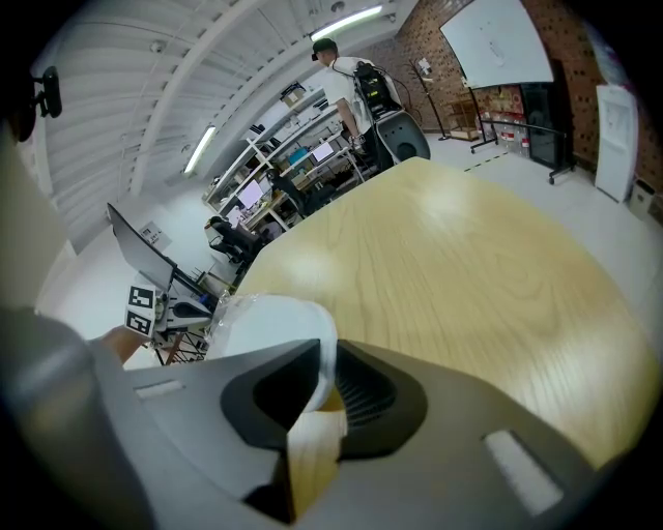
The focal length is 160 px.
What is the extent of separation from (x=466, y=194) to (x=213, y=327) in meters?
0.529

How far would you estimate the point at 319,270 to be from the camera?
0.247 meters

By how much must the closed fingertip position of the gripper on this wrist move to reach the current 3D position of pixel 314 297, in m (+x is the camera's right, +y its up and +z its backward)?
(-0.016, 0.006, -0.103)

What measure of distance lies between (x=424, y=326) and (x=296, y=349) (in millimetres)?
95

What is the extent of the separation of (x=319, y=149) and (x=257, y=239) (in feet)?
5.937

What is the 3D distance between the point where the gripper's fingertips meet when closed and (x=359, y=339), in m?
0.043

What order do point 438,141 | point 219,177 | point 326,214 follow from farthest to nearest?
point 219,177 → point 438,141 → point 326,214

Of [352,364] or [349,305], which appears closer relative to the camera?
[352,364]

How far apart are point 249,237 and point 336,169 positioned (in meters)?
2.061

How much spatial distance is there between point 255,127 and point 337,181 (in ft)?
12.187

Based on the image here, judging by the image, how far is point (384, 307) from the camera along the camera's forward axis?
13.9cm

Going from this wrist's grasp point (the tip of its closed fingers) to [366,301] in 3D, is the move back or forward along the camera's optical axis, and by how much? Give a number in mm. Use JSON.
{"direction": "forward", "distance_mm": 50}

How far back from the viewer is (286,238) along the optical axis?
1.573 ft

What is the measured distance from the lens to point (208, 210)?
312.9 centimetres

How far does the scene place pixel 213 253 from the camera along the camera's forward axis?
292.2 cm

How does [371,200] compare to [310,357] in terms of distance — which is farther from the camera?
[371,200]

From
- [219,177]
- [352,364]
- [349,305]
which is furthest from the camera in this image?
[219,177]

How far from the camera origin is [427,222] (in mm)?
177

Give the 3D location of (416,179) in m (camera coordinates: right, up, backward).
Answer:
(0.167, 0.163, -0.260)

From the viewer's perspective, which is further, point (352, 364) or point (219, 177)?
point (219, 177)

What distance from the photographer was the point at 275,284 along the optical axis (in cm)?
31.2

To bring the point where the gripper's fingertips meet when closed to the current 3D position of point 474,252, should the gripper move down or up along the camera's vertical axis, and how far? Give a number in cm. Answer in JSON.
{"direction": "up", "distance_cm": 6.3}

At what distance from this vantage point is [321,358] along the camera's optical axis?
0.320 feet

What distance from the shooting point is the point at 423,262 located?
145 mm

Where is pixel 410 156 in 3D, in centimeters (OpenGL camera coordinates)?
(61.5, 82.1, -99.2)

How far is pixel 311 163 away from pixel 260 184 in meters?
1.037

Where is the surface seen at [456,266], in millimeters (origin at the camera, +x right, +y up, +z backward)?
(114, -3, -120)
